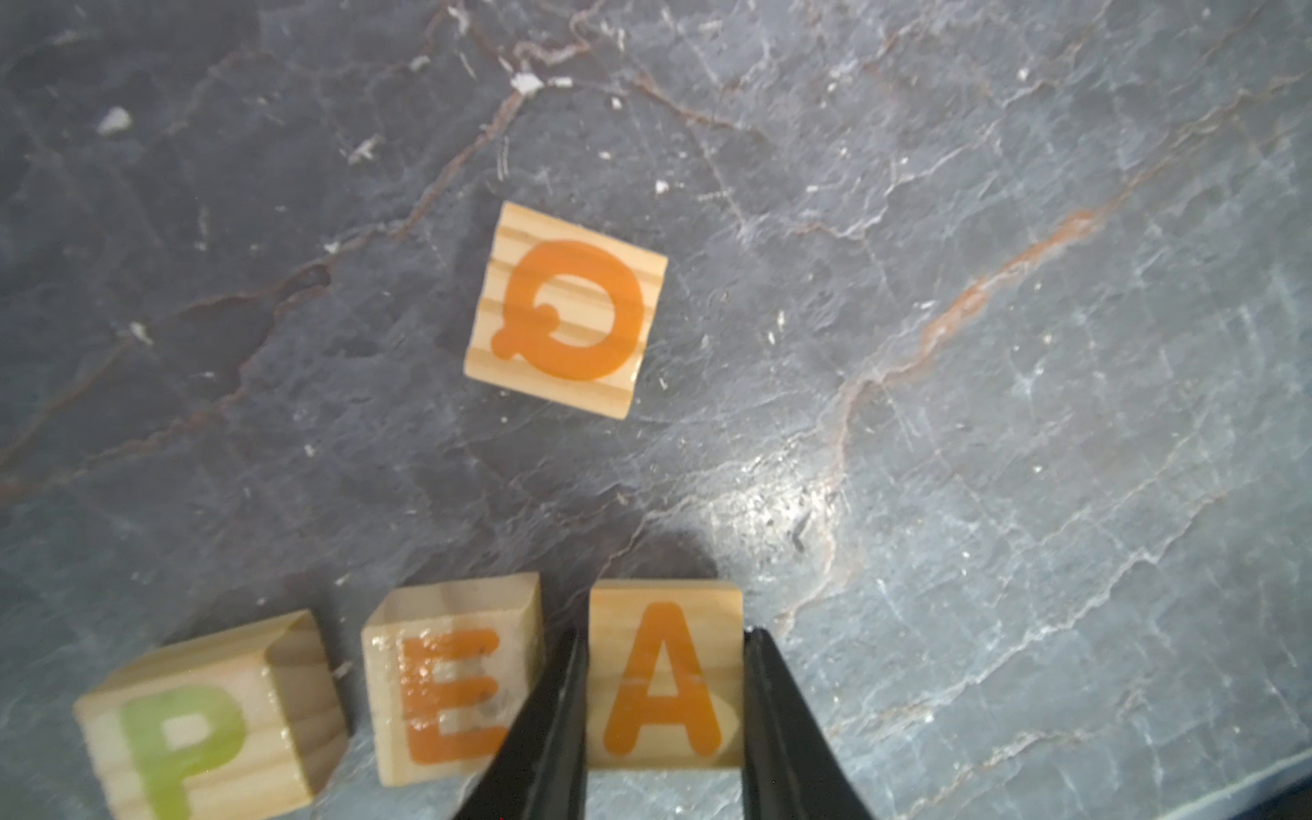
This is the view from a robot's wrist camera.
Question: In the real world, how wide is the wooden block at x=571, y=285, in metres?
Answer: Somewhere near 0.029 metres.

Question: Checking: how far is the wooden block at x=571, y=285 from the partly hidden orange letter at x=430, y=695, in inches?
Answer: About 3.0 inches.

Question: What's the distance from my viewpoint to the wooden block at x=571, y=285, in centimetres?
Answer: That's 8.0 centimetres.

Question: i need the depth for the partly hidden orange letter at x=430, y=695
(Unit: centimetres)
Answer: 8.5 centimetres from the camera.

